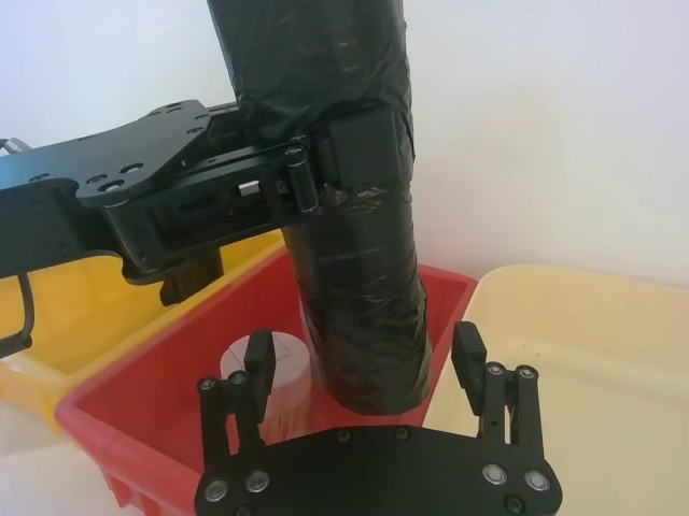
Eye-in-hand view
### what's the real distance the point at column 106, row 39 to the point at column 648, row 100
Give it in mm. Return JSON.
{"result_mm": 514}

### what's the real distance the point at column 515, row 172 to the pale cylinder seen at column 290, row 375
Give it in mm. Return JSON.
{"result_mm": 229}

### what's the real distance the point at column 158, row 116 to the point at column 452, row 268
Give it in mm. Return JSON.
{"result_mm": 295}

### what's the real distance the point at column 376, row 289 to the point at column 411, row 463
Give it in mm. Return JSON.
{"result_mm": 56}

### Is the point at column 515, row 172 located more distant from the camera compared to the point at column 648, row 100? Return JSON.
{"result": true}

